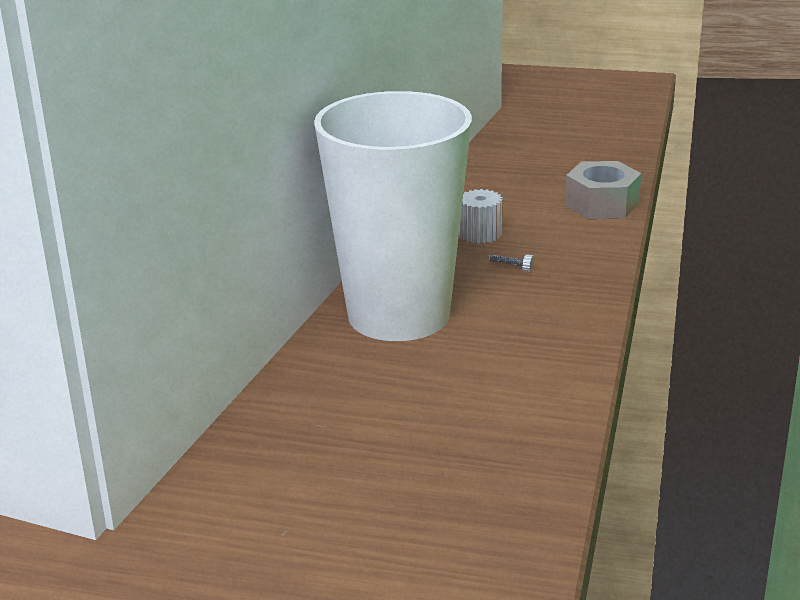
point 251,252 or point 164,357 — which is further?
point 251,252

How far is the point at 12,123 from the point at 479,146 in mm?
470

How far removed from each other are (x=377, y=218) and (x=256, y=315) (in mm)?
73

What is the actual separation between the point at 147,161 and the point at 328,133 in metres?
0.15

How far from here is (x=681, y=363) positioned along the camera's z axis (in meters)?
2.24

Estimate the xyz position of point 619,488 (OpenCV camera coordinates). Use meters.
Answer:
(0.264, 0.227, 1.566)

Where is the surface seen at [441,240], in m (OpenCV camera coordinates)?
(0.020, -0.029, 0.627)

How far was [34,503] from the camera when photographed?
52.7 centimetres

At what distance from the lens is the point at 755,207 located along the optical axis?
2.77m

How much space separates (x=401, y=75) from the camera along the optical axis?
73.9 cm

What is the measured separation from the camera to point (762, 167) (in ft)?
9.68

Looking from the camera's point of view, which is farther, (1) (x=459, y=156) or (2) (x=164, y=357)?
(1) (x=459, y=156)

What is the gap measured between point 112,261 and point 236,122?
0.10 meters

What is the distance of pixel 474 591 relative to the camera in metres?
0.49

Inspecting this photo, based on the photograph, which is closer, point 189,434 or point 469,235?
point 189,434

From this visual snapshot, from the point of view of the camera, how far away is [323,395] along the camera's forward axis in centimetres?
61.0

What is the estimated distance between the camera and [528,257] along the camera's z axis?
0.71 metres

